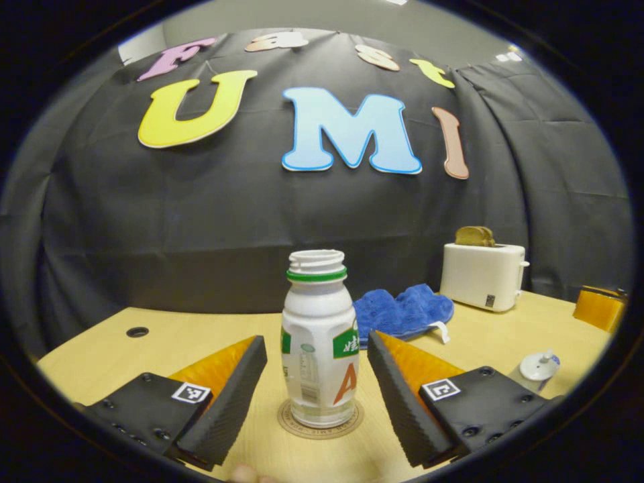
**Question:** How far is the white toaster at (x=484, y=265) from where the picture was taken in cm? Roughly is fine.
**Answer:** 39

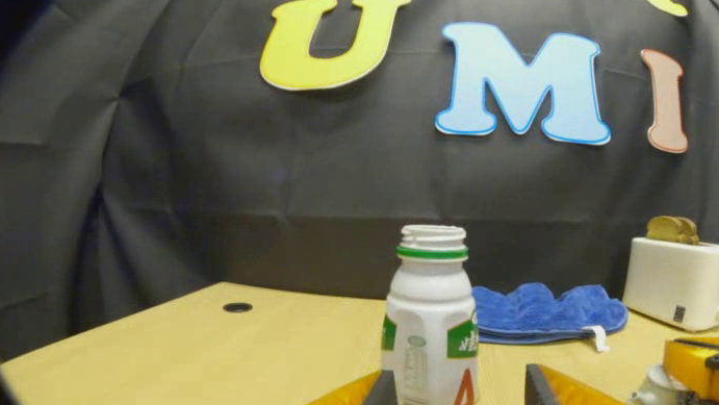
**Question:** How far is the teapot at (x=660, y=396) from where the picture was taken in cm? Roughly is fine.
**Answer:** 13

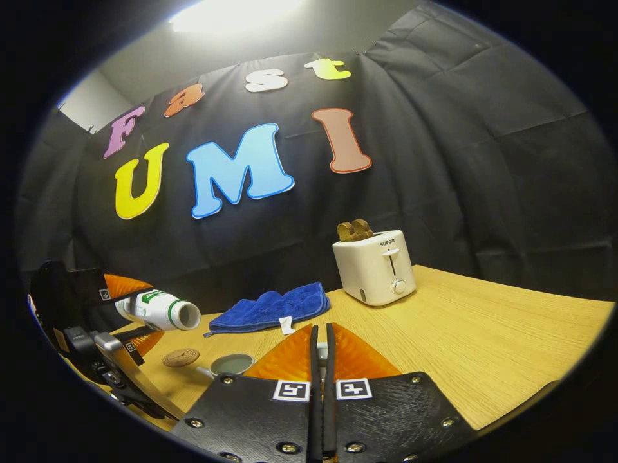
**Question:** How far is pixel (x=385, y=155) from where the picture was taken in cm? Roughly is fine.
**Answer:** 70

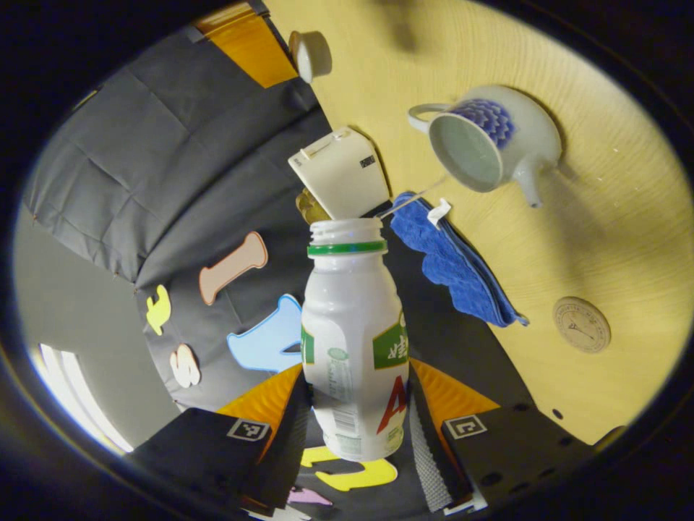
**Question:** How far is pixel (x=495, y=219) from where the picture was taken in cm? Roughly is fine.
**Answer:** 25

